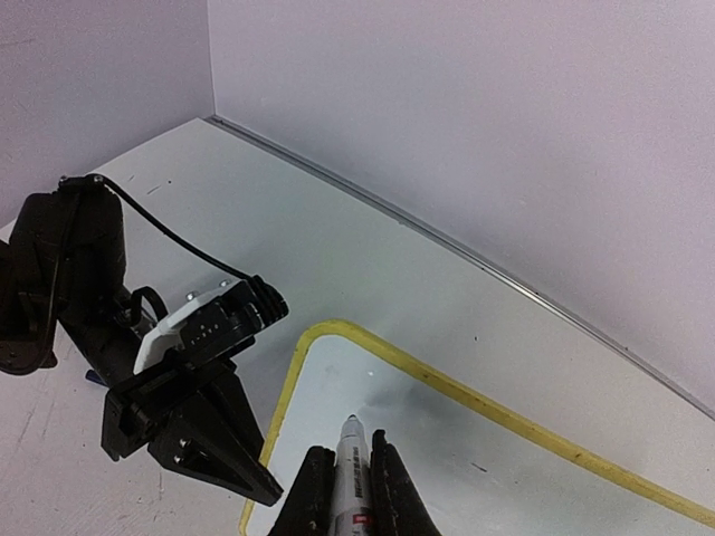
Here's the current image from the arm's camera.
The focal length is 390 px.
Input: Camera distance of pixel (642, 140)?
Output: Its depth is about 29.3 centimetres.
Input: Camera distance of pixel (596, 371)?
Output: Its depth is about 38.1 centimetres.
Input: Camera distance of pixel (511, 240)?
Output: Its depth is about 46.7 centimetres.
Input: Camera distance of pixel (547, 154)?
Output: Its depth is about 37.5 centimetres.
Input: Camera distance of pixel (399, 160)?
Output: Its depth is about 51.8 centimetres.
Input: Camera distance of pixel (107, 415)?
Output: Its depth is about 17.3 centimetres.
